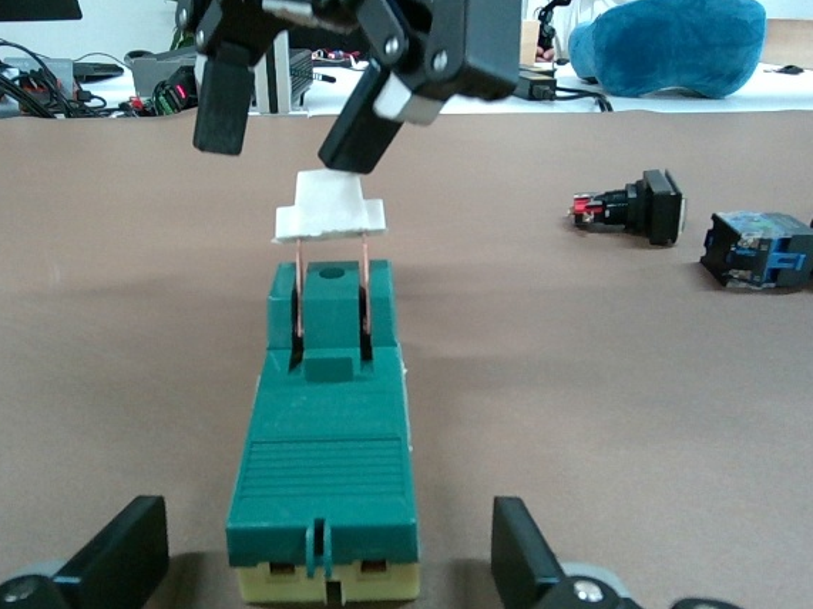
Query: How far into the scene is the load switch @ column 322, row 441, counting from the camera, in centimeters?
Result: about 14.0 centimeters
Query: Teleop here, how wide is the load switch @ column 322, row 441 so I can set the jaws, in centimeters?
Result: about 4.2 centimeters
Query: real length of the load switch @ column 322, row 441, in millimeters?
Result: about 100 millimeters
